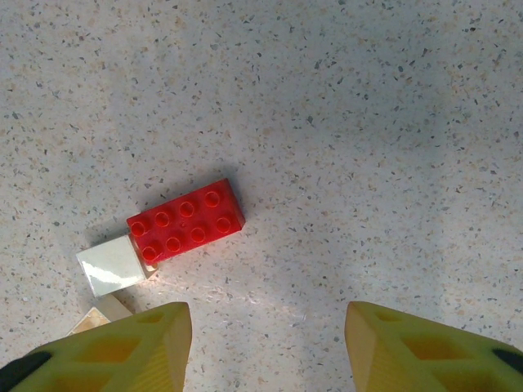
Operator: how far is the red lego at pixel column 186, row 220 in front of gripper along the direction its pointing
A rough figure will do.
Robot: 9 cm.
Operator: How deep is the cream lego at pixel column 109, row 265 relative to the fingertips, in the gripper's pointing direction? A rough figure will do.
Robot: 9 cm.
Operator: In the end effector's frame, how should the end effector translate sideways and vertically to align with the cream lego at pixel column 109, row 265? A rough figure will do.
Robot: 10 cm to the left, 5 cm down.
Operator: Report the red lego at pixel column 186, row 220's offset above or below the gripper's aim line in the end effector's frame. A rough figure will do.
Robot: 2 cm down.
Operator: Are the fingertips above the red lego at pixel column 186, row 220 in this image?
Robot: No.
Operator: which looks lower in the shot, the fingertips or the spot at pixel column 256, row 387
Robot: The spot at pixel column 256, row 387.
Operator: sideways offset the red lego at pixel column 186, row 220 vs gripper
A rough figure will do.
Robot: 5 cm to the left.
